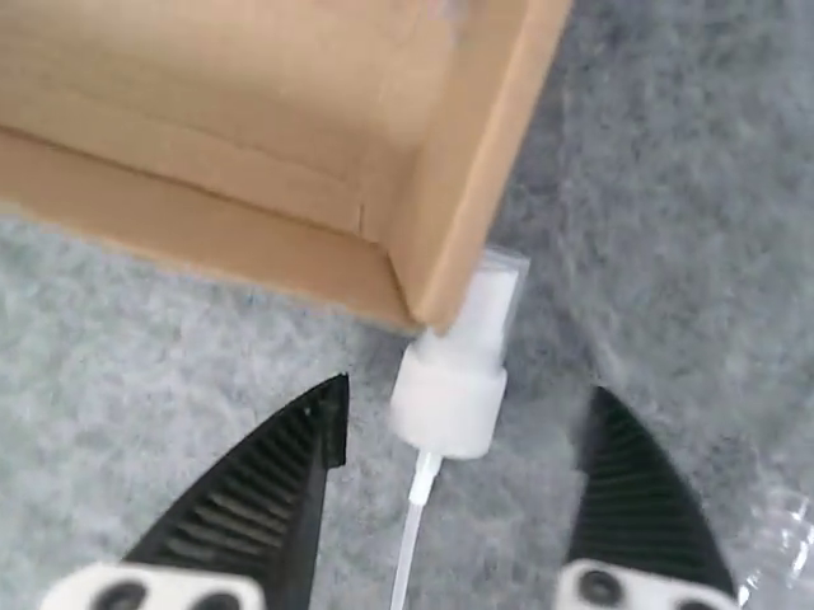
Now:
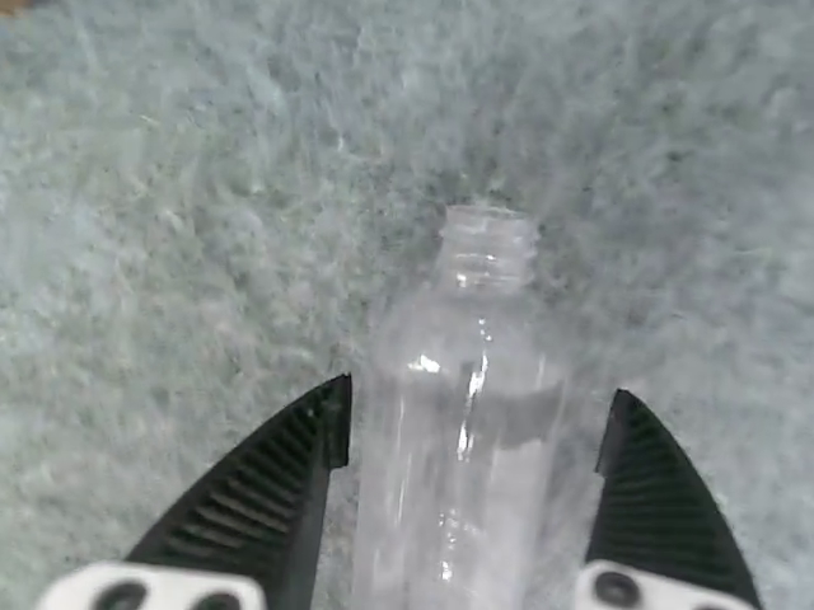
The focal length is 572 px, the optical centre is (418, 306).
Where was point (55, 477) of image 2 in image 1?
out of view
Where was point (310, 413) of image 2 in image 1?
on the gripper
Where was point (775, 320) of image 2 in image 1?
out of view
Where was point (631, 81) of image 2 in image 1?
out of view
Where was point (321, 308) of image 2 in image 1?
hidden
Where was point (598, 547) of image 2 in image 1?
on the gripper
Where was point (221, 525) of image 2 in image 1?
on the gripper
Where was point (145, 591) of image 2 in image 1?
on the gripper
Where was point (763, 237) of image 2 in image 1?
out of view
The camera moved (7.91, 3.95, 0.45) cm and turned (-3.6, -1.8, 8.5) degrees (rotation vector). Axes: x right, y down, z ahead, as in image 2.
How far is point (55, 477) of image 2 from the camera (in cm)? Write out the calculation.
In image 1: out of view, so can't triangulate
Depth by eye ≈ 14.8 cm
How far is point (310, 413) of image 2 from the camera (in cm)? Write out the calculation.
In image 1: it moves with the camera, so can't triangulate
Depth by eye ≈ 11.5 cm
